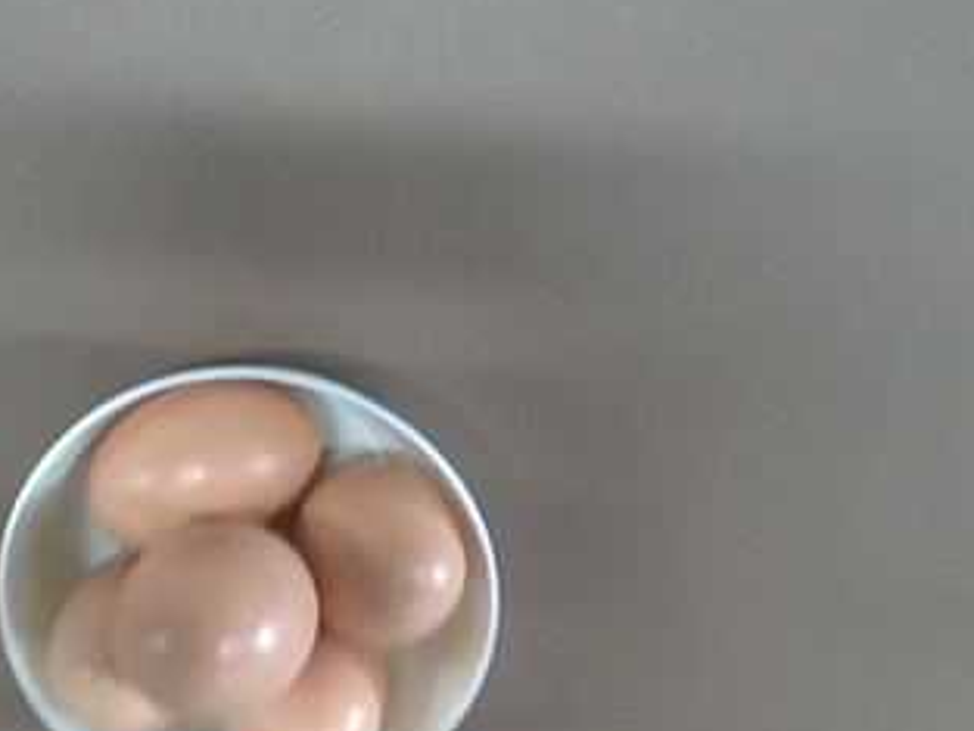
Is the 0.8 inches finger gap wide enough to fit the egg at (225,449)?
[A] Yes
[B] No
[B]
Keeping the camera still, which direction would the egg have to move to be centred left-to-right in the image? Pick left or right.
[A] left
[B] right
[B]
